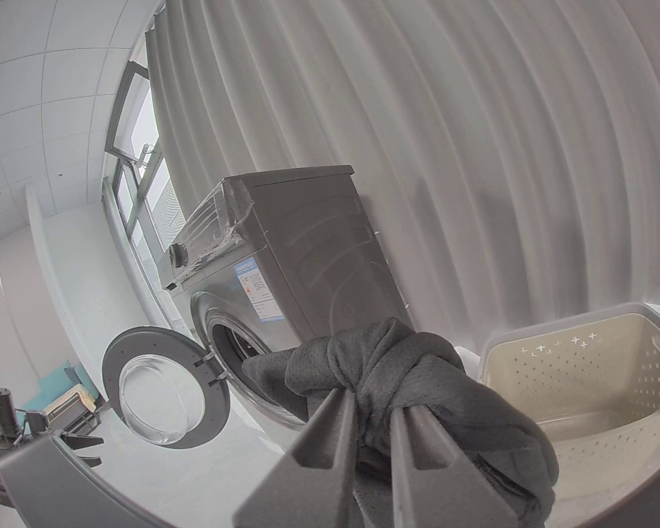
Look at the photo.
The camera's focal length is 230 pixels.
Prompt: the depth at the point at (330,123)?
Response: 0.72 meters

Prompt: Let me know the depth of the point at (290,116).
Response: 0.81 meters

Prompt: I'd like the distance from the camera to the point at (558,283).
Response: 0.54 meters

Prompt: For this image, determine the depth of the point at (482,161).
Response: 0.56 meters

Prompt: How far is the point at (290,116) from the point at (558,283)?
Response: 1.13 meters

